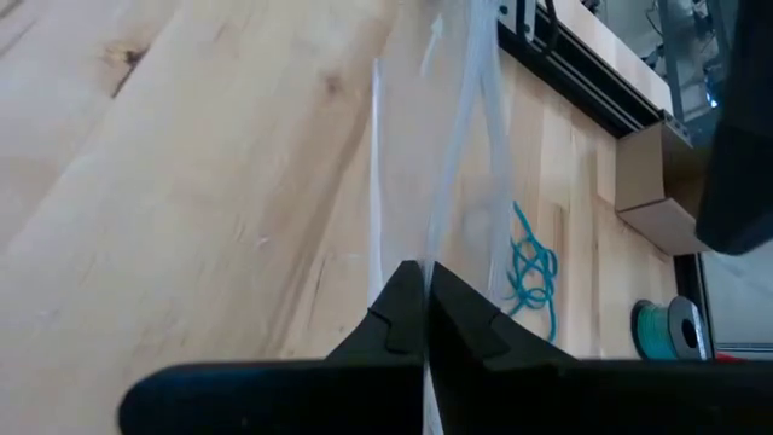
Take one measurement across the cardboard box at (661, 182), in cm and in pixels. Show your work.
Actual size ≈ 13.9 cm
Endpoints: (660, 249), (662, 122)
Size in the image = √((662 − 660)² + (249 − 122)²) = 127 px
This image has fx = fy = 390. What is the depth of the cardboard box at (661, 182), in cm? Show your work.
Distance from the camera = focal length × actual size ÷ size in the image = 390 × 13.9 ÷ 127 = 42.7 cm
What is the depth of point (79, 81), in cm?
19.1
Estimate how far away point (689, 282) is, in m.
0.434
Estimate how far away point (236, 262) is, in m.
0.206
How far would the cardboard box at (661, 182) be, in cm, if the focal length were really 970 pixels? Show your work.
Distance from the camera = focal length × actual size ÷ size in the image = 970 × 13.9 ÷ 127 = 106.2 cm
